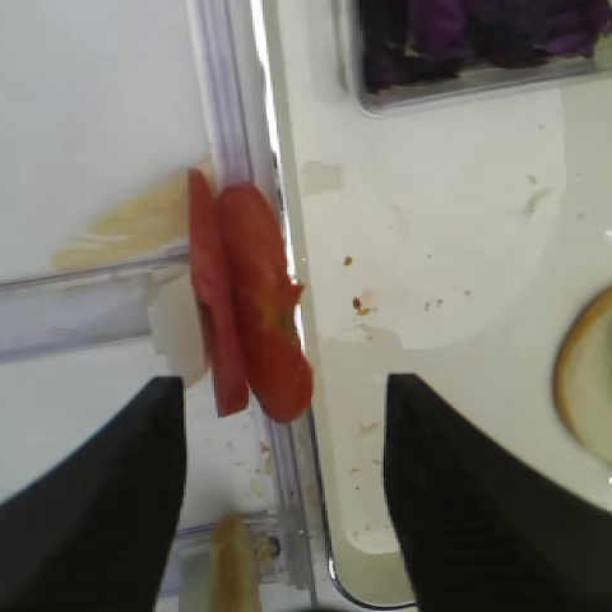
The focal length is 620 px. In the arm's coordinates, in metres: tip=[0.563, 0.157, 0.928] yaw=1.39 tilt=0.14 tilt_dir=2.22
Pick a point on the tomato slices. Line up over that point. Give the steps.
Tomato slices: pixel (249, 304)
Where the gripper would land: (254, 282)
Error right in the picture ≈ -0.002 m
Error up in the picture ≈ -0.010 m
Picture right, in the arm's axes = (cos(yaw), sin(yaw)) = (cos(1.39), sin(1.39)) = (0.180, 0.984)
Picture up, in the arm's axes = (-sin(yaw), cos(yaw)) = (-0.984, 0.180)
Move = error right × picture right + error up × picture up = -0.002 × (0.180, 0.984) + (-0.010) × (-0.984, 0.180) = (0.009, -0.004) m
Goal = tip + move = (0.563, 0.157) + (0.009, -0.004) = (0.572, 0.153) m
Length of the move = √(0.009² + (-0.004)²) = 0.010 m
Already lined up (within 0.02 m)? 0.010 < 0.02, so yes
